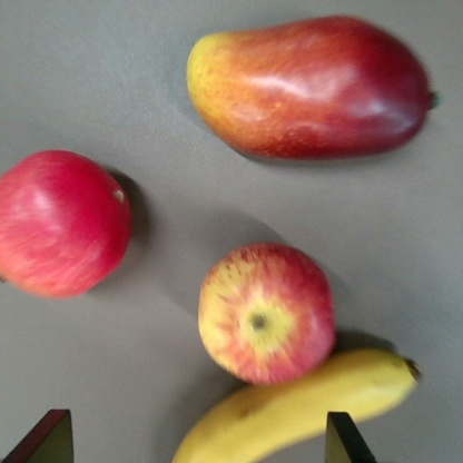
<question>Tell me if the red pomegranate @ [53, 223] would slide into a 12 cm opening without touching the sides. True or false?</question>
<answer>True</answer>
<question>How far apart, point to point, are the banana @ [284, 423] and the apple @ [266, 313]? Report lengths in centimeters.</question>
<answer>Roughly 7.8 cm</answer>
